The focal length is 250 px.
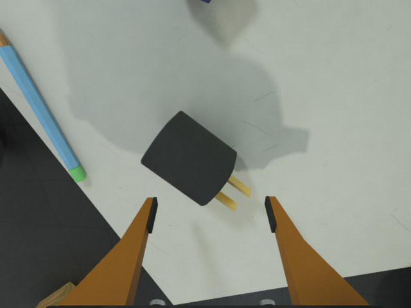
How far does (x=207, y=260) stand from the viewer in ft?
0.66

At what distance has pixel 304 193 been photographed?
0.511 feet

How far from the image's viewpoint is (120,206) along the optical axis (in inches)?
7.65

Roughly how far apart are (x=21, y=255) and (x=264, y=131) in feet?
0.90

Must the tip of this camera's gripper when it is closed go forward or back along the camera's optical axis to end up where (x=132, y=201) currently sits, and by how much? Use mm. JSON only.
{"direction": "forward", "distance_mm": 51}

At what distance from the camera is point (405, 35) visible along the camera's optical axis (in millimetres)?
112

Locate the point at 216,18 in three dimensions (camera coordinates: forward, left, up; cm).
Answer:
(12.4, -0.5, 6.6)

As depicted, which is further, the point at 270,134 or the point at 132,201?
the point at 132,201

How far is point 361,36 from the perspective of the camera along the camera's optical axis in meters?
0.12

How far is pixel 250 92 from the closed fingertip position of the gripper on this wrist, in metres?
0.06

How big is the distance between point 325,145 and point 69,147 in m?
0.17

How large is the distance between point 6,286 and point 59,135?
0.802ft

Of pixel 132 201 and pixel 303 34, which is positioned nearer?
pixel 303 34

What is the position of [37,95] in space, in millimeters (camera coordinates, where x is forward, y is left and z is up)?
(161, 106, 37)

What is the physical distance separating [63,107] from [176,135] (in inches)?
3.69

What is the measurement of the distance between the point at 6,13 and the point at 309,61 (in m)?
0.17

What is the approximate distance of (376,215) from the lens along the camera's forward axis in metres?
0.15

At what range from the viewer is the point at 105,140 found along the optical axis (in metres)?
0.17

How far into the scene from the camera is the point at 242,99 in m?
0.14

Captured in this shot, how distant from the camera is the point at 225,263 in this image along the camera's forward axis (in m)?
0.20

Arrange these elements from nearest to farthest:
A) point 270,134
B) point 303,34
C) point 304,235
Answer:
point 303,34 < point 270,134 < point 304,235

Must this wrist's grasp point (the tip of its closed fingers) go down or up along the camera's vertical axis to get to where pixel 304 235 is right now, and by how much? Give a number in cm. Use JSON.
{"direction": "down", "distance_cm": 3.0}

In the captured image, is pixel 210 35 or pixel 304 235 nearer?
pixel 210 35

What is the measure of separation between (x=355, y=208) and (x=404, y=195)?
26 mm

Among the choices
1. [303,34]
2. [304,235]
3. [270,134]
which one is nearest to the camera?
[303,34]

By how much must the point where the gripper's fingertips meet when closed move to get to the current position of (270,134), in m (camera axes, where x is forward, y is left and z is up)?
(0.005, -0.034, 0.037)

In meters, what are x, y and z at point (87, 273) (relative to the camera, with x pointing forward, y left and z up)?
(0.246, 0.115, -0.116)
